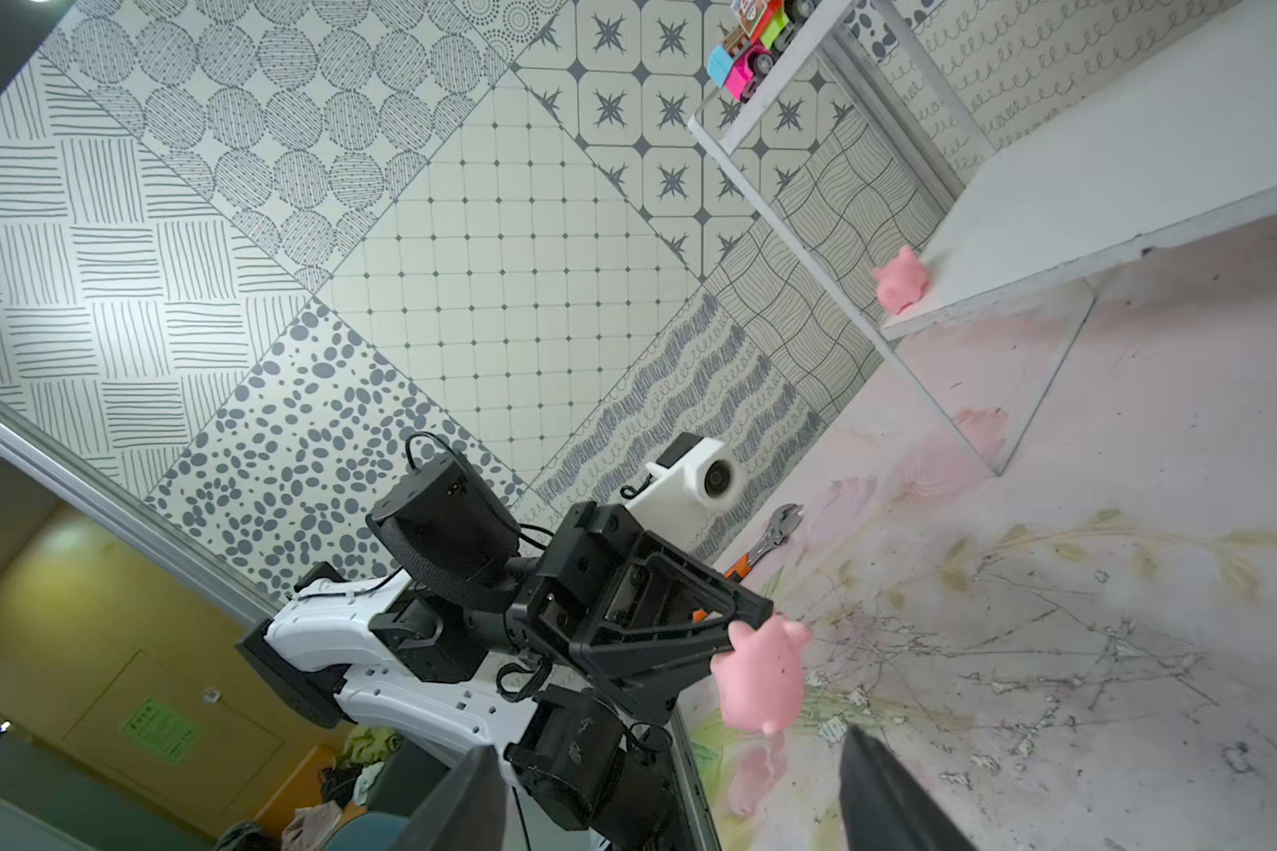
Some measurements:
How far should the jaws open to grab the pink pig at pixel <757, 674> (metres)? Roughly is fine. about 0.03 m
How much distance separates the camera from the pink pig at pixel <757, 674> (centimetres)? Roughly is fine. about 19 cm
